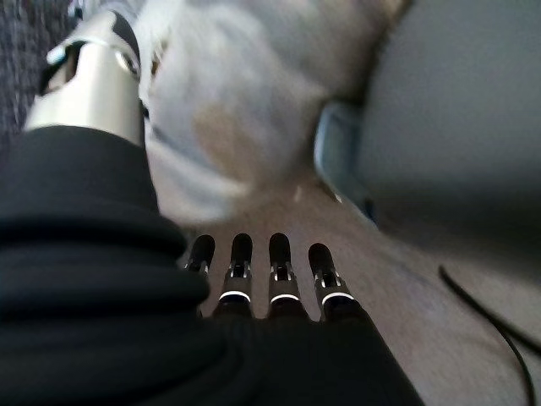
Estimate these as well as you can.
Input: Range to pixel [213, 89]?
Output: Approx. 11.0 cm.
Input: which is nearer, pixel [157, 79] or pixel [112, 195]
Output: Pixel [112, 195].
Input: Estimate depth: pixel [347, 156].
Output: Approx. 12.9 cm.
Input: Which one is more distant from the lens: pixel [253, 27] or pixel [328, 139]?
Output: Pixel [328, 139].
